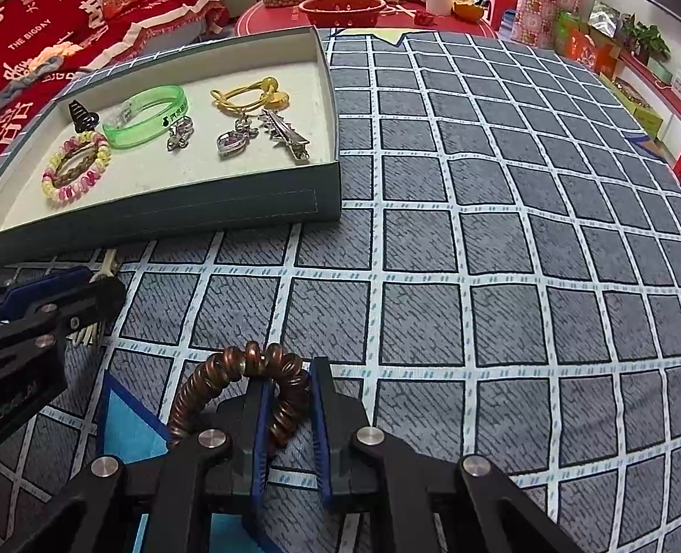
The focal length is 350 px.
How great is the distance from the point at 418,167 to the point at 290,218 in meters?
0.081

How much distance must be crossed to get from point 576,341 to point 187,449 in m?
0.156

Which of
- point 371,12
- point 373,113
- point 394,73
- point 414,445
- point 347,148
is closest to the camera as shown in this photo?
point 414,445

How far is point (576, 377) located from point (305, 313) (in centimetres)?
12.3

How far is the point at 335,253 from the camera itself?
0.160 metres

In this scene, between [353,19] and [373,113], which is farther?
[353,19]

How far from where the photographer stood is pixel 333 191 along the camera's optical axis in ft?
0.504

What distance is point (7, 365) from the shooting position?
0.066 meters

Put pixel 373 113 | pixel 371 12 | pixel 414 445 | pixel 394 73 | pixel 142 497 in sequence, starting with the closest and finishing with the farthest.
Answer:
pixel 142 497, pixel 414 445, pixel 373 113, pixel 394 73, pixel 371 12

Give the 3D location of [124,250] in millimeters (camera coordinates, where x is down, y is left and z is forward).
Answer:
(-15, 118, 168)

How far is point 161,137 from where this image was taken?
0.724 ft

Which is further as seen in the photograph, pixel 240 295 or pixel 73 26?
pixel 73 26

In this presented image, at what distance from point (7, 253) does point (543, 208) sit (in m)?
0.341

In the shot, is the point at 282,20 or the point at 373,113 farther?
the point at 282,20

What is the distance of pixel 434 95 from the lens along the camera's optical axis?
0.780 ft

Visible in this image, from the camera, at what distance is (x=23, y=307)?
0.110 m

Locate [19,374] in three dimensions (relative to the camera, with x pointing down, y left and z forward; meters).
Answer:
(0.028, 0.088, 0.064)

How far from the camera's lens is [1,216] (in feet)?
0.634

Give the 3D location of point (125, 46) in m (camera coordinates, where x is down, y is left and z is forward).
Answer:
(-0.929, 0.800, 0.969)

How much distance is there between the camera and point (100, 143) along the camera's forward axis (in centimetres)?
20.7

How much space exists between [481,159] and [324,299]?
132 millimetres

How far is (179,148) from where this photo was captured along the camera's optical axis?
210 mm

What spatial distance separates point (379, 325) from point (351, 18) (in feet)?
2.144
